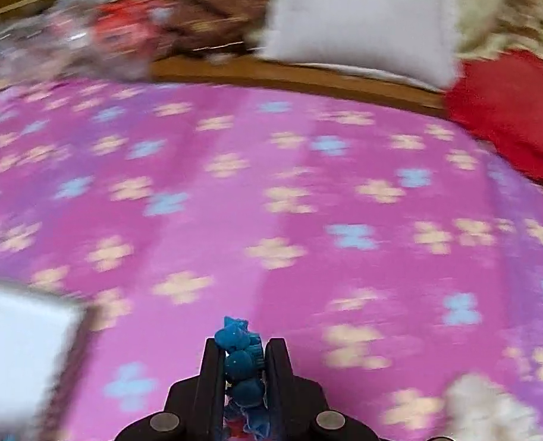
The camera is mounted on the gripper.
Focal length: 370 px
**Question:** Work out how far point <257, 90> is from the camera's viewpoint. In cm, please. Write numbers in words.
**Answer:** fifty-six centimetres

**Question:** From this vantage point, how far off is point <350, 339>, in cm? Write numbers in words.
**Answer:** twenty-nine centimetres

**Question:** Report the depth value at point <470, 274>. In cm, please. Write numbers in words.
**Answer:** thirty-four centimetres

**Question:** Determine whether point <135, 169> is positioned at a distance of less than 90 centimetres from the camera. True or false?
**Answer:** true

